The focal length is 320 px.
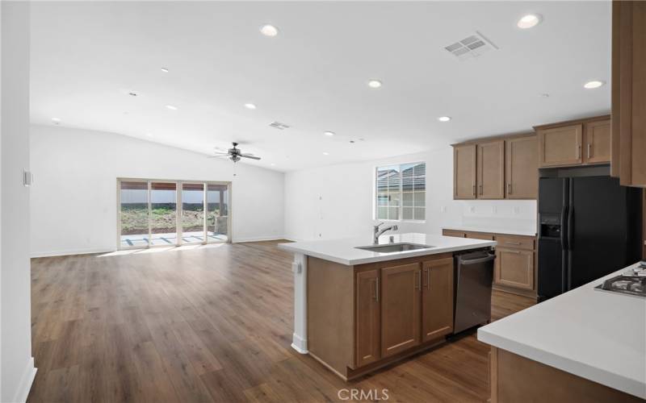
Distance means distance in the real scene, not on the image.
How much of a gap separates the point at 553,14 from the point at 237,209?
9241mm

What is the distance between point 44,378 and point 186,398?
117 centimetres

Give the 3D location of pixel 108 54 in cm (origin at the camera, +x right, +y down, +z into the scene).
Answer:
(-242, -166, 363)

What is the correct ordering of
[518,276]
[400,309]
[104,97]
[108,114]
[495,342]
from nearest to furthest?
[495,342]
[400,309]
[518,276]
[104,97]
[108,114]

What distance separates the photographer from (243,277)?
18.0 ft

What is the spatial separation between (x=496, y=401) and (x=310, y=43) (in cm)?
278

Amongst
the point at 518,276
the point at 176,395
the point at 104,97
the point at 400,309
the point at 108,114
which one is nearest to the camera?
the point at 176,395

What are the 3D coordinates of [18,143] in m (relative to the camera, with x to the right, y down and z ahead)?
(-1.96, -0.38, 2.07)

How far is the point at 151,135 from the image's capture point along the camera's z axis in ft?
26.5

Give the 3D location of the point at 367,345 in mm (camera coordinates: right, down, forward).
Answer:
(332, 1069, 2389)

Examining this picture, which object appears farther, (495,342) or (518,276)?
(518,276)

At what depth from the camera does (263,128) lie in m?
6.08

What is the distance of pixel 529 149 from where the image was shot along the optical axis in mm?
4547

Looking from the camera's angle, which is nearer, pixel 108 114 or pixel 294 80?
pixel 294 80

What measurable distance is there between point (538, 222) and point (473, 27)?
2883 mm

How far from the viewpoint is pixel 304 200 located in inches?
397

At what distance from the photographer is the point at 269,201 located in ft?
35.6

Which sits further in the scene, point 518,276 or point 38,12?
point 518,276

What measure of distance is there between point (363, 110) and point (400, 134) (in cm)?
119

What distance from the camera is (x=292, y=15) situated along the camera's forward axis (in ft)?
8.14

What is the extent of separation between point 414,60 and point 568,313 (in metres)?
2.40

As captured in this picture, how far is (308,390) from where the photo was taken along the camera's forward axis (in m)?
2.23

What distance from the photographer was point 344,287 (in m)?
2.39
